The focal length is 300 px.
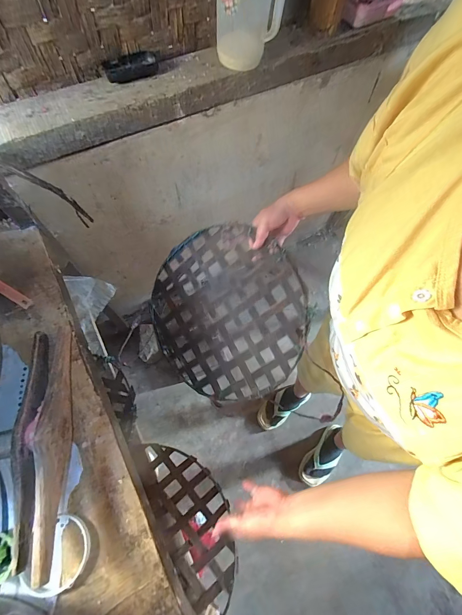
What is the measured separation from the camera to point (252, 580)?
1.019m

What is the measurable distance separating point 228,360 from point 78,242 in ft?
1.777

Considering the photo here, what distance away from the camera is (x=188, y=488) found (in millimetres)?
645

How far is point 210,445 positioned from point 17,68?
3.844 feet

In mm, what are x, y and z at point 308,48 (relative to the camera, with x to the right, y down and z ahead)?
(177, -592, 681)

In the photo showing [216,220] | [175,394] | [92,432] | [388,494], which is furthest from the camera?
[175,394]

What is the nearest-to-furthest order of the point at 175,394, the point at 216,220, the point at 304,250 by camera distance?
the point at 216,220 → the point at 175,394 → the point at 304,250

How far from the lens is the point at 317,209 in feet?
1.737

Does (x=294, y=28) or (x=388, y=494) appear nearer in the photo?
(x=388, y=494)

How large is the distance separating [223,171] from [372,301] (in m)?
0.698

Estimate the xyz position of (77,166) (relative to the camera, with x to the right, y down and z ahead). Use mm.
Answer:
(-330, -304, 641)

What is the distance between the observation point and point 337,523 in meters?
0.362

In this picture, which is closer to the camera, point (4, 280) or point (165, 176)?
point (4, 280)

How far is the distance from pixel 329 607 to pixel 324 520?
1.001 meters

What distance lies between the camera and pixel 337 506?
370 millimetres

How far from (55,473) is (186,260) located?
1.444 feet

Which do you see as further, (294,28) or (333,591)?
(333,591)

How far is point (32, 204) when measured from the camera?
2.150ft

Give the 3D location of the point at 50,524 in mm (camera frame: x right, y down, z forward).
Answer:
(-221, 266, 364)

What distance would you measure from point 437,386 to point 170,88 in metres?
0.701

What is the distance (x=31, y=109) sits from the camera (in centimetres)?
56.5

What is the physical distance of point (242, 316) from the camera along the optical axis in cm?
60.8

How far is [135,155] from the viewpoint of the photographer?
683 millimetres
